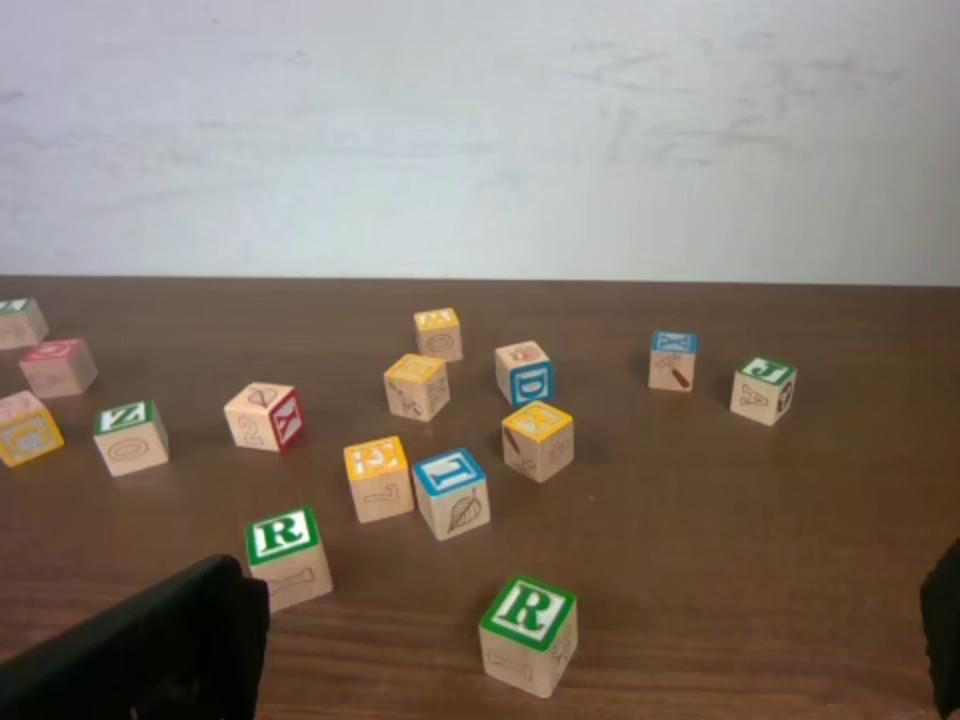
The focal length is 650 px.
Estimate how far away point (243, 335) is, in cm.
54.1
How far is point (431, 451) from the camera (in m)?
0.40
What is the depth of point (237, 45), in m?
0.54
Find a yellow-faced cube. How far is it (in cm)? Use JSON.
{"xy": [539, 427], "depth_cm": 36.9}
